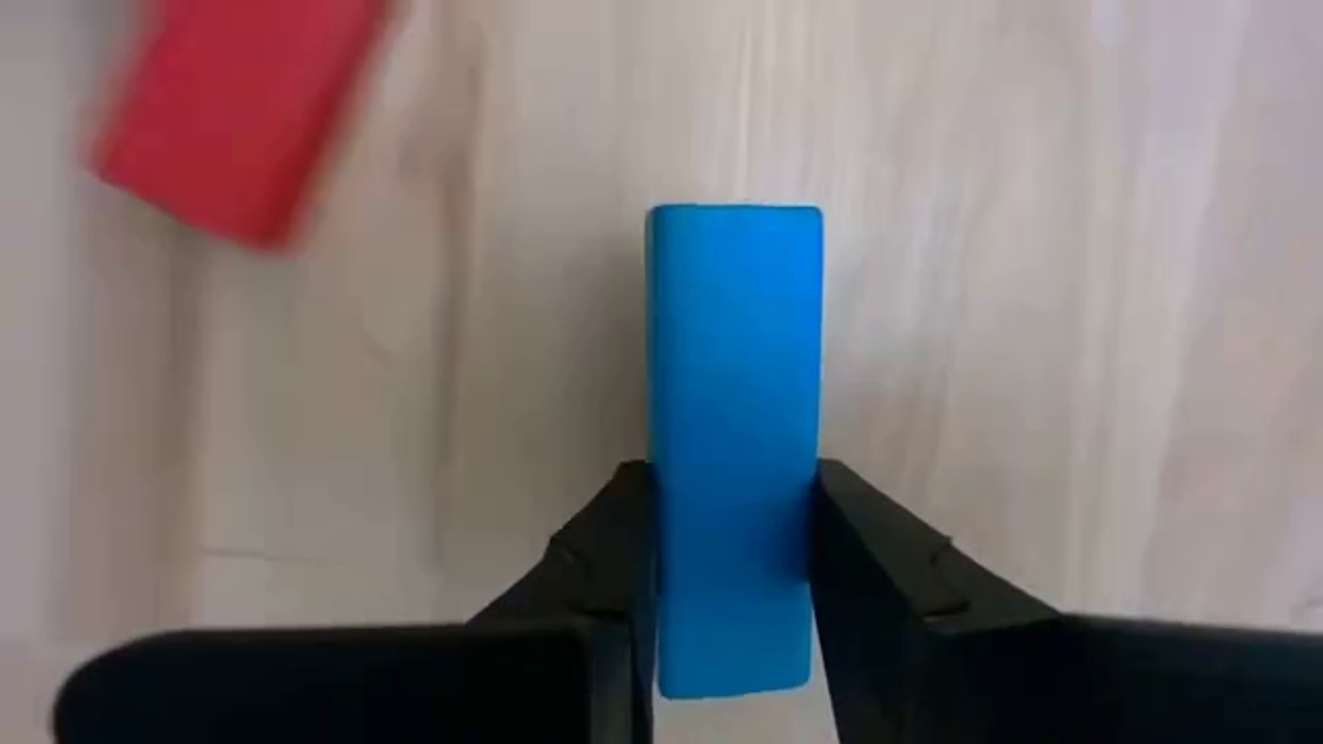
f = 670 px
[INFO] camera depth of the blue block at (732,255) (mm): 86
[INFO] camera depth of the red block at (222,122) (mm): 101
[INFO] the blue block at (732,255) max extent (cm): 6.7
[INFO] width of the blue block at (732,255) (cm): 2.2
